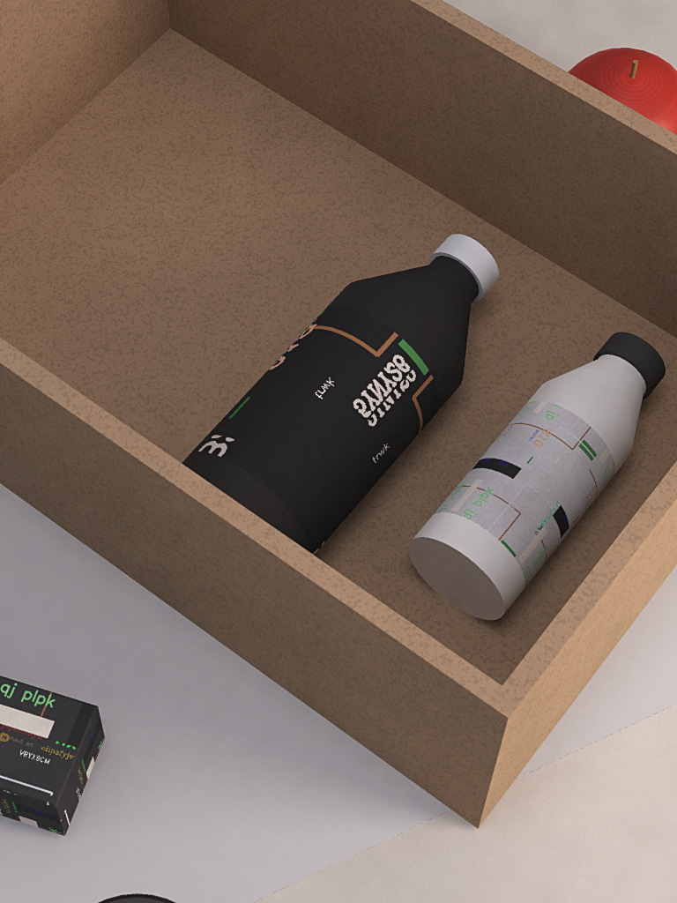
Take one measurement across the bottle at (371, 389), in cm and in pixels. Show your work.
True size: about 6.6 cm
Endpoints: (305, 331), (420, 431)
Size in pixels = sqrt((420 - 305)^2 + (431 - 331)^2) = 152 px
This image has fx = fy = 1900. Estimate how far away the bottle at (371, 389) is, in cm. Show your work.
Distance from the camera = focal length * true size / size in pixels = 1900 * 6.6 / 152 = 82.5 cm
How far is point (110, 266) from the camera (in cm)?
90.5
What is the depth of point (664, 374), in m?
0.852
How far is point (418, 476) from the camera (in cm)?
85.3
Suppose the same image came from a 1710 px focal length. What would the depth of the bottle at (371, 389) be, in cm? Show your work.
Distance from the camera = focal length * true size / size in pixels = 1710 * 6.6 / 152 = 74.2 cm
